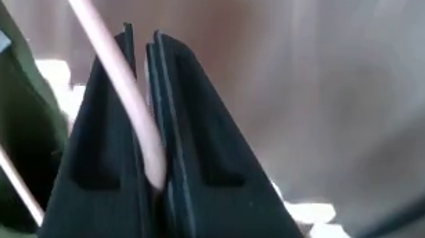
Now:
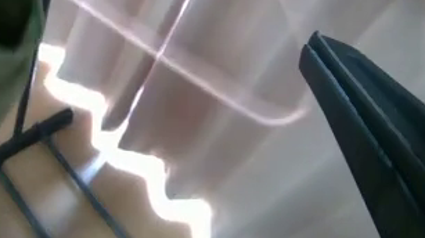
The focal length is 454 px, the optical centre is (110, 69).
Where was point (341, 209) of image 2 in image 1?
[294, 98]
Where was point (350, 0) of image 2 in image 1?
out of view
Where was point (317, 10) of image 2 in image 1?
out of view
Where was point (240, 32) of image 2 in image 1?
out of view
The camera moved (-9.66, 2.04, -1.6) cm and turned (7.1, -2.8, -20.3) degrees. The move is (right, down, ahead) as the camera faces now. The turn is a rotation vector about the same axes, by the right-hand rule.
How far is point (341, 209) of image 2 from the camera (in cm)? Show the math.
Same point in image 1: (294, 98)
Lens distortion: small
With the camera's turn undone = (294, 98) rotated by (-7.1, 2.8, 20.3) degrees = (292, 225)
Parallax in x = 292 - 341 = -49 px
Pixels from centre = 292 - 110 = 182 px
Depth = (focal length * move right - pixels from centre * move ahead) / parallax = (454 * (-9.66) - 182 * (-1.6)) / (-49) = (-4385.64 - (-291.2)) / (-49) = -4094.44 / (-49) = 83.6 cm
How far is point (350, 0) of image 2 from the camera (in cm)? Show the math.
Same point in image 1: out of view, so can't triangulate
Estimated depth ~ 62.1 cm
